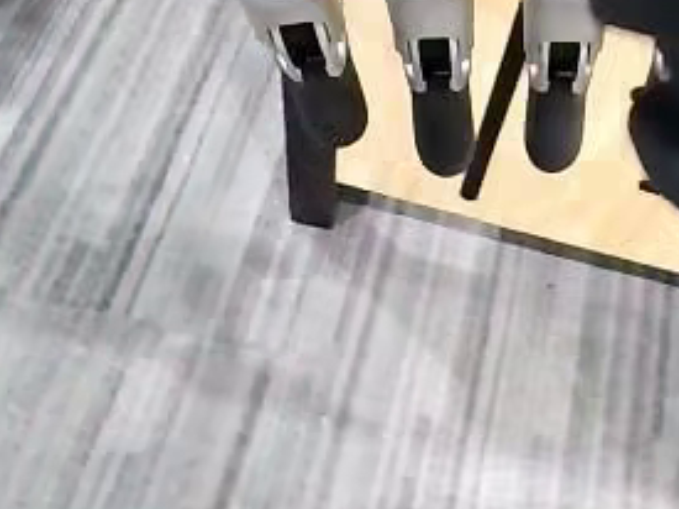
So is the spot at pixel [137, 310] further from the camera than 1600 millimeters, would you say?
no
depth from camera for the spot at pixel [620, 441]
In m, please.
Close to 0.599 meters.
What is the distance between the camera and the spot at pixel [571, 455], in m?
0.594 meters from the camera.
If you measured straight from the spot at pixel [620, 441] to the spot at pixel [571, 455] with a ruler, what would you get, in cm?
About 4.8 centimeters, straight-line.
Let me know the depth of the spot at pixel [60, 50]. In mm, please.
I'd say 786 millimeters.
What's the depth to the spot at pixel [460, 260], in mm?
685 millimeters.
